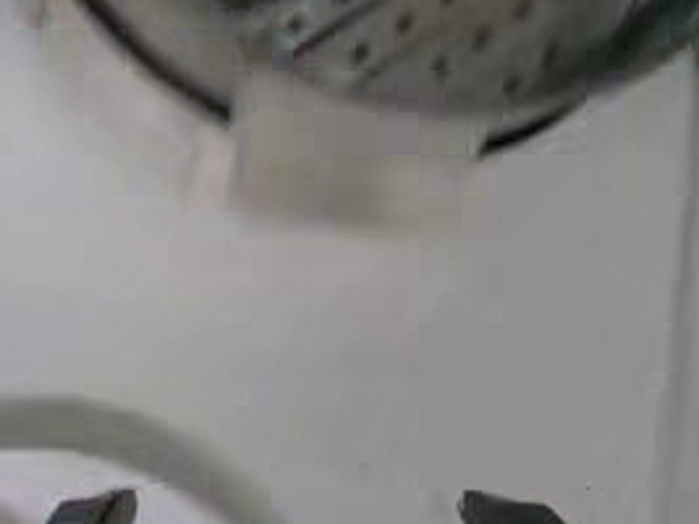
1. How far away does the point at [35, 423] sit from the point where this was shot?
around 412 mm
2. Range to the point at [697, 216]?
around 552 mm
3. Estimate, in the real 3D scene, the distance from the point at [396, 423] to the point at [697, 216].
around 234 mm
4. So how far away from us is the point at [433, 436] in this picture?
around 480 mm
5. Let me know the depth of the point at [642, 51].
around 306 mm
6. How far does the camera sit from the point at [100, 441]?
around 421 mm
7. Find the distance between the point at [129, 22] and the camera.
around 316 mm
8. What is the distance between the camera and the point at [396, 423]?
around 474 mm
